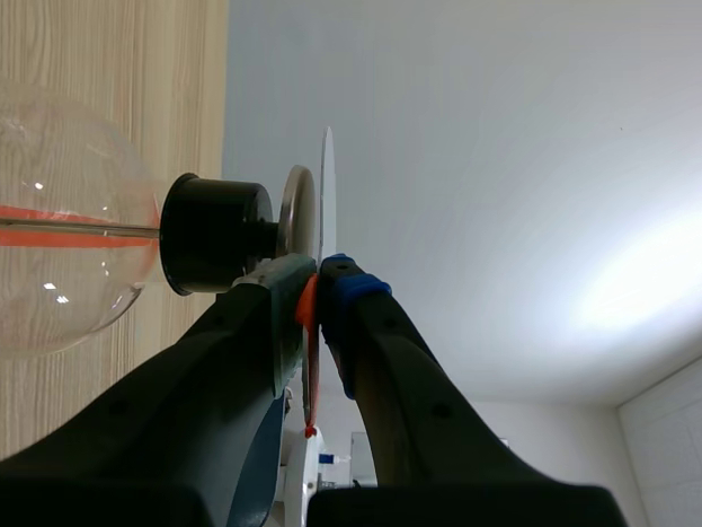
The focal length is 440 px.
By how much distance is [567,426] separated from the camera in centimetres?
260.6

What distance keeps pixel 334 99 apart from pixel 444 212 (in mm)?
491

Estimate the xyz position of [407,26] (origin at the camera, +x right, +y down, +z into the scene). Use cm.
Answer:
(11.0, -46.5, 85.6)

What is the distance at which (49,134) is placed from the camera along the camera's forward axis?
242 millimetres

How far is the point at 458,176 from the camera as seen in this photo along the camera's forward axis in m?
1.182

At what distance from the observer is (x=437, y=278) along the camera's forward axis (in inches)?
62.23

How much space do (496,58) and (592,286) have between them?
3.481 feet

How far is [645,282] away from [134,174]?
177.4cm

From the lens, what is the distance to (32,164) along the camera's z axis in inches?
9.10

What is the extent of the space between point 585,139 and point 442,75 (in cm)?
41.7

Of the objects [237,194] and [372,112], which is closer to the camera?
[237,194]

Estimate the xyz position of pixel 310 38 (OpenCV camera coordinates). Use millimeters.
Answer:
(-81, -449, 876)

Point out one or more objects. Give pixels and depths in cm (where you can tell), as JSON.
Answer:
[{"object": "stopper", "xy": [215, 233], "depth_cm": 13.7}, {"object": "metal plate", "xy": [295, 214]}, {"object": "white disc", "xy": [328, 186]}]

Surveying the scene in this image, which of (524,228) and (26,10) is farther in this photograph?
(524,228)

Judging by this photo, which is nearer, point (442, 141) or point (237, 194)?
point (237, 194)

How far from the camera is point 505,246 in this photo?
4.674ft

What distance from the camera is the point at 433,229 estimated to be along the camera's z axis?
136.4 centimetres

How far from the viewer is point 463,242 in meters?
1.409
